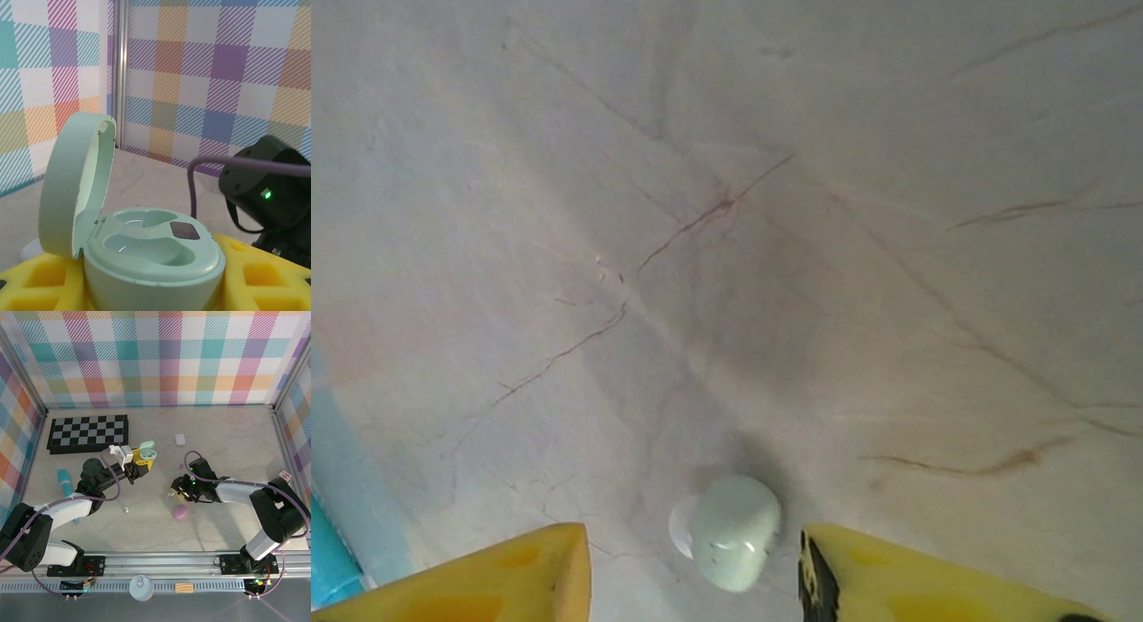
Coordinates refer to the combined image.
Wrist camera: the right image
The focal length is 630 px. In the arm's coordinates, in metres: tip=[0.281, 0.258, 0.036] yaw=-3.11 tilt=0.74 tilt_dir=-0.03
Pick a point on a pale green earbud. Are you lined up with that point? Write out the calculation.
Pale green earbud: at (727, 530)
Going straight down, the gripper lands at: (771, 491)
Gap right in the picture ≈ -0.003 m
Gap up in the picture ≈ -0.006 m
Picture right, in the arm's axes = (cos(yaw), sin(yaw)) = (cos(-3.11), sin(-3.11)) = (-1.000, -0.032)
Picture up, in the arm's axes = (-sin(yaw), cos(yaw)) = (0.032, -1.000)
Move = gap right × picture right + gap up × picture up = -0.003 × (-1.000, -0.032) + (-0.006) × (0.032, -1.000) = (0.003, 0.006) m
Goal = tip + move = (0.281, 0.258) + (0.003, 0.006) = (0.284, 0.264) m
Distance to move = √(0.003² + 0.006²) = 0.007 m
Lined up (within 0.02 m)? 0.007 < 0.02, so yes
